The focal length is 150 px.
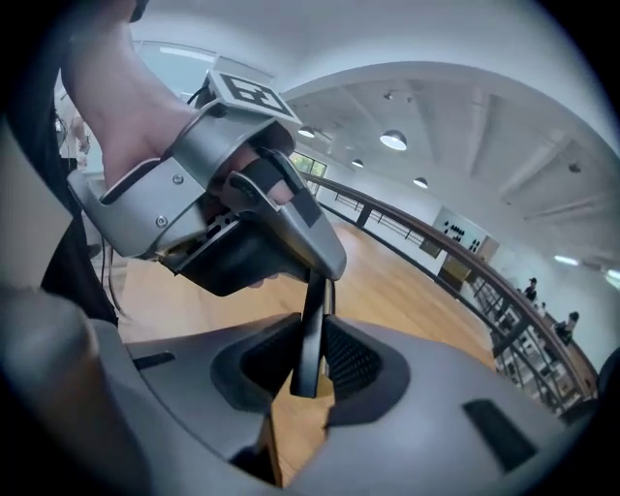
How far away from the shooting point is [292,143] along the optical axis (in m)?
0.103

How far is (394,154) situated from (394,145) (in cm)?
262.3

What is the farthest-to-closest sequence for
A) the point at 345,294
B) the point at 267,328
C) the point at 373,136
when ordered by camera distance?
the point at 373,136 > the point at 345,294 > the point at 267,328

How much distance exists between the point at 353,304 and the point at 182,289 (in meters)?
0.341

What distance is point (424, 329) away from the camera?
30.1 cm

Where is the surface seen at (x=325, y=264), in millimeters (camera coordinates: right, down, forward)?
(12, 16, 116)

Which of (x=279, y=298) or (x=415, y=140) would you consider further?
(x=415, y=140)

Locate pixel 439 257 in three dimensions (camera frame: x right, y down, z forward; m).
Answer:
(4.036, 0.391, 3.758)

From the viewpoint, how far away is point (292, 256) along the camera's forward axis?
0.415 ft

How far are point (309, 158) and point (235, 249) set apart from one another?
6.063 m

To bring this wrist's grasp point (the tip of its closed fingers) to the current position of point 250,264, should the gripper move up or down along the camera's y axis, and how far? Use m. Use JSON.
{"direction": "up", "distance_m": 0.036}

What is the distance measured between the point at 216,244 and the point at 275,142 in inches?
3.75

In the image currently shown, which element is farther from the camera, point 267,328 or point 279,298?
point 279,298

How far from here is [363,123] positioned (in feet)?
11.246

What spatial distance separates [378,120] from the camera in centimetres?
308.3

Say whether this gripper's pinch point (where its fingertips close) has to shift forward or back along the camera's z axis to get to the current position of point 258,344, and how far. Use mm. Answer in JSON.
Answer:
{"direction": "back", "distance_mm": 56}

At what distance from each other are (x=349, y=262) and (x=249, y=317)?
1.183 ft

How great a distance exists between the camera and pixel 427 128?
99.18 inches

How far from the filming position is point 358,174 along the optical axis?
5.600 metres

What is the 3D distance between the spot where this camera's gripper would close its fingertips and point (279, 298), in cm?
17.3

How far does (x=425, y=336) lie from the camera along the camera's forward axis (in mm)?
280

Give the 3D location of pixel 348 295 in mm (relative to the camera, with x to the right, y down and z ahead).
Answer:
(88, 122, 334)

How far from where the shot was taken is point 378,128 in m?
3.405

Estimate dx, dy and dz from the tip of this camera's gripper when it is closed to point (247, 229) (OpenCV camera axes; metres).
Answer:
(-0.047, -0.066, 0.011)

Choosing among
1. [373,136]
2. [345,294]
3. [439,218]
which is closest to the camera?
[345,294]

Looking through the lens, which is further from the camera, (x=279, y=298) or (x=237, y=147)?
(x=279, y=298)

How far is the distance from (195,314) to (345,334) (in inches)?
9.02
